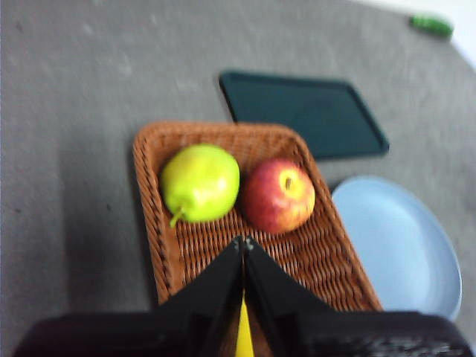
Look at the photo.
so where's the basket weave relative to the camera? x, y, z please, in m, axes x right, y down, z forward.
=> (0.075, 0.079, 0.358)
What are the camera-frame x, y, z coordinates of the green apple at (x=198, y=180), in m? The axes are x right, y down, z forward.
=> (-0.039, 0.001, 0.292)
